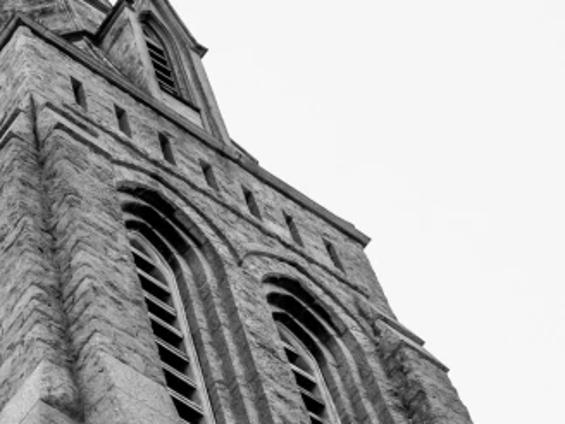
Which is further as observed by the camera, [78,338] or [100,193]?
[100,193]

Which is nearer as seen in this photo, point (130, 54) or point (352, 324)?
point (352, 324)

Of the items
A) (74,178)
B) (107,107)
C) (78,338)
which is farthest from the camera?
(107,107)

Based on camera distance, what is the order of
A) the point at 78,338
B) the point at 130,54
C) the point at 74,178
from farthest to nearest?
1. the point at 130,54
2. the point at 74,178
3. the point at 78,338

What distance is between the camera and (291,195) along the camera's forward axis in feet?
83.1

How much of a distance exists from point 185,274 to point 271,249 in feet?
8.36

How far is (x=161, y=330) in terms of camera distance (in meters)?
18.6

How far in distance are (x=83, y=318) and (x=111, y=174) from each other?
465 cm

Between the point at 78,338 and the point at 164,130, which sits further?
the point at 164,130

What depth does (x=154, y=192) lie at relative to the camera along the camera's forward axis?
20.9m

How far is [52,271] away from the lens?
668 inches

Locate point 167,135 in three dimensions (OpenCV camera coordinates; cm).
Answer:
(-159, -107, 2384)

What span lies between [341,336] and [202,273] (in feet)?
7.58

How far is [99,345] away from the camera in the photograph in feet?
49.4

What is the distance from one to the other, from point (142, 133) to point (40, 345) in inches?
328

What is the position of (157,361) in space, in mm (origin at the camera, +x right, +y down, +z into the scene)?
(-1146, 1371, 15723)

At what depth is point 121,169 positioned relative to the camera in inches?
811

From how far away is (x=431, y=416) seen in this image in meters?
19.7

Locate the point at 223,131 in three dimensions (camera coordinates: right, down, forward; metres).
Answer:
(-0.95, -1.29, 27.62)

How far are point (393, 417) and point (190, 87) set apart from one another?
36.0ft

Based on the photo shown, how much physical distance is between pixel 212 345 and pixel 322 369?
8.65 ft

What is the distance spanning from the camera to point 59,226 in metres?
17.9

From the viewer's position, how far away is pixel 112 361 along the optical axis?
14814 mm
